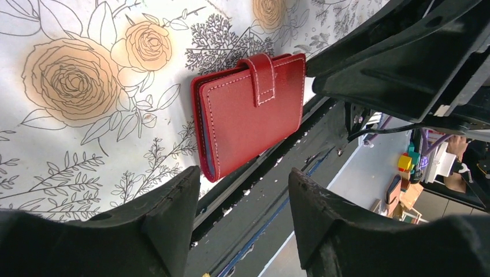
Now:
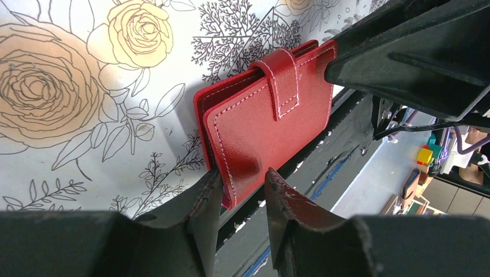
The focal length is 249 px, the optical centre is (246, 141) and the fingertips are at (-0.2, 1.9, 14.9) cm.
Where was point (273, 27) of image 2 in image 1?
[250, 42]
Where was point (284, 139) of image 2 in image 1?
[263, 126]
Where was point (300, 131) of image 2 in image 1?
[276, 122]
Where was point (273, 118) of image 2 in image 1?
[253, 103]
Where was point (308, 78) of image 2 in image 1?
[282, 78]
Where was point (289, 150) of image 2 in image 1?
[267, 137]
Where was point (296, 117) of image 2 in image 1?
[273, 108]
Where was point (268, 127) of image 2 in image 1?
[249, 111]
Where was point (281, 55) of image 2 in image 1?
[261, 56]
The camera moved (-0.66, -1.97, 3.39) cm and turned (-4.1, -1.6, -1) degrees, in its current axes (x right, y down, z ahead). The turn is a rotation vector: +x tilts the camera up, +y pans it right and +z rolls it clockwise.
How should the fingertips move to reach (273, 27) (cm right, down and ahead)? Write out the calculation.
In image 1: (250, 42)
Lens distortion: small
Corrected for the turn = (250, 42) rotated by (4.1, 1.6, 1) degrees = (259, 21)
Parallax in x = 259 - 273 = -14 px
Pixels from centre = 259 - 246 = 13 px
Depth = (focal length · move right - pixels from centre · move ahead) / parallax = (249 · (-0.66) - 13 · 3.39) / (-14) = (-164.34 - 44.07) / (-14) = -208.41 / (-14) = 14.9 cm
Right of the camera = (x - centre x) · depth / focal length = (273 - 246) · 14.9 / 249 = 1.6 cm
Down from the camera = (y - centre y) · depth / focal length = (27 - 141) · 14.9 / 249 = -6.8 cm
Offset = (right, down, depth) - fingertips = (1.6, -6.8, 14.9) - (-0.2, 1.9, 14.9) = (1.8, -8.7, 0.0) cm
Would the fingertips close on that exact spot? no
